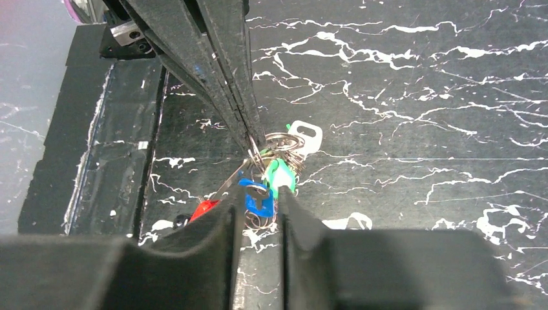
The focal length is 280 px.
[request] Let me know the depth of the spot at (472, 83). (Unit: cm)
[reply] 29.4 cm
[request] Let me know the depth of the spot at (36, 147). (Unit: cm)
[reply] 30.3 cm
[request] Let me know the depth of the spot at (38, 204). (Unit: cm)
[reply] 28.0 cm
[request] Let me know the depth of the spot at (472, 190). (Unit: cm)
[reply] 25.6 cm
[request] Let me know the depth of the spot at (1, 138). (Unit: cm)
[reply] 31.1 cm
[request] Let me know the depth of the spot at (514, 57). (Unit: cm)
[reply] 30.1 cm
